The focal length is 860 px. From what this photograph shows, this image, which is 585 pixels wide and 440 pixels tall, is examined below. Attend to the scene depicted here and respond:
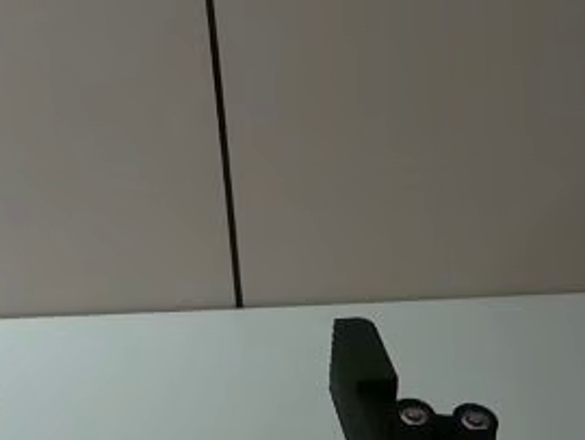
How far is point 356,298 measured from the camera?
0.56 m

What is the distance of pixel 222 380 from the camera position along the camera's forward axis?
507 mm

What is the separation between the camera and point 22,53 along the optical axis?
462 millimetres

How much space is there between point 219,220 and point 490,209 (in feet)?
0.52

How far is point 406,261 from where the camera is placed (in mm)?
547

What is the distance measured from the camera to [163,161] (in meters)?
0.50

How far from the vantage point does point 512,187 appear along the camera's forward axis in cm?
52.0

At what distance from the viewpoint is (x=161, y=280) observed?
0.55 meters

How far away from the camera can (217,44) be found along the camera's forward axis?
46.6cm

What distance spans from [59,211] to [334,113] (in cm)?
17.8

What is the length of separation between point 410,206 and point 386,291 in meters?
0.06

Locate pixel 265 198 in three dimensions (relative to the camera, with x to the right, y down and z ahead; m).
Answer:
(-0.017, -0.013, 0.519)

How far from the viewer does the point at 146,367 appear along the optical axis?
20.34 inches

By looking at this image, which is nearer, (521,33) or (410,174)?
(521,33)

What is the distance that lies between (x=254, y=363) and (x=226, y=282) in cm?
5.7

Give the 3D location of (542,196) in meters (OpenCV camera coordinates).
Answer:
(0.141, -0.016, 0.523)

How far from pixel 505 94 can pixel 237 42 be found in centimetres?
14.8

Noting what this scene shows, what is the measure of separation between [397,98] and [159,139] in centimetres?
13.7

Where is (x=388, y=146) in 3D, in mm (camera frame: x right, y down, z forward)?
(54, -43, 503)

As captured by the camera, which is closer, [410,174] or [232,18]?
[232,18]

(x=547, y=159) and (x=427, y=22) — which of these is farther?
(x=547, y=159)
